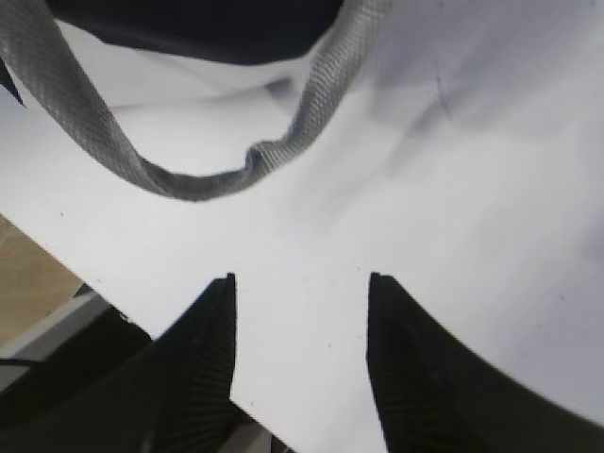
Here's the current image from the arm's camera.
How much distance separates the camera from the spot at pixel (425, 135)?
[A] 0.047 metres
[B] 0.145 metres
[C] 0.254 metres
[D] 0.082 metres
C

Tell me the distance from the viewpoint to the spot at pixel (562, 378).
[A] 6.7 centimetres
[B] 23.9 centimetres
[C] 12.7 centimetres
B

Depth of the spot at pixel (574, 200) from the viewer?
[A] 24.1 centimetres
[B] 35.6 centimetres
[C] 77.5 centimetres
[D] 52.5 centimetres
A

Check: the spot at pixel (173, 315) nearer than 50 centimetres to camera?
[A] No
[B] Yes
B

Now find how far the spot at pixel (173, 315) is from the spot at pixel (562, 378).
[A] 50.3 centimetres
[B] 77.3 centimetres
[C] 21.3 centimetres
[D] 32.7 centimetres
C

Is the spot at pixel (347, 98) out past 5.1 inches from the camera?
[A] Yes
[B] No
A

